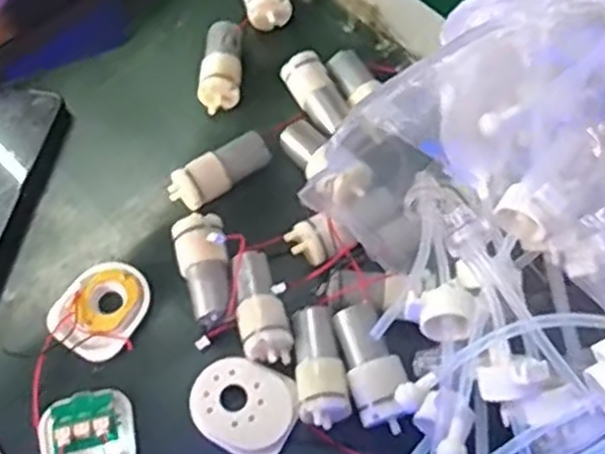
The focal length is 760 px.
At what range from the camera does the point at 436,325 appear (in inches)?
15.05

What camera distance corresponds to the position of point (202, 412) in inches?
15.99

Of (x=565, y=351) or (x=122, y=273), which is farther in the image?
(x=122, y=273)

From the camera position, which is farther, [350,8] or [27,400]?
[350,8]

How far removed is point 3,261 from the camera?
45.6 cm

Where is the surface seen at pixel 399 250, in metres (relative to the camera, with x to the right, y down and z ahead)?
(0.056, 0.014, 0.441)

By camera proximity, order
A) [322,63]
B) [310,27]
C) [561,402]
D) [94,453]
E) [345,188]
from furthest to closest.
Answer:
[310,27] > [322,63] > [345,188] > [94,453] > [561,402]

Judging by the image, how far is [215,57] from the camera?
0.51 m

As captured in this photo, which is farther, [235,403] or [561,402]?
[235,403]

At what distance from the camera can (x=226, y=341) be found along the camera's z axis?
431mm

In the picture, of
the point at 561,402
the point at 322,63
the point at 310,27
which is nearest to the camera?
the point at 561,402

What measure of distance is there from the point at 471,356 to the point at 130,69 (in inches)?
12.44

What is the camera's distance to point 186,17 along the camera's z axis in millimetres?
553

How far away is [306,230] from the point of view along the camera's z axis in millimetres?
444

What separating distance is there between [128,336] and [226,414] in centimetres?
7.5

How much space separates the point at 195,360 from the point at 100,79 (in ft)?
0.72

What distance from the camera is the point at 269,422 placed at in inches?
15.86

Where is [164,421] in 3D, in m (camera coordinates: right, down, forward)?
(-0.076, 0.107, 0.414)

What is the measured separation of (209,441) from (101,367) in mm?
77

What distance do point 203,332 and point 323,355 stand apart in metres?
0.07

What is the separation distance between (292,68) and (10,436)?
0.913 feet

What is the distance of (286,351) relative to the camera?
41.8 centimetres

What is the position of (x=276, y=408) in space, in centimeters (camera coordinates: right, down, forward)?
(-1.4, 9.7, 40.6)
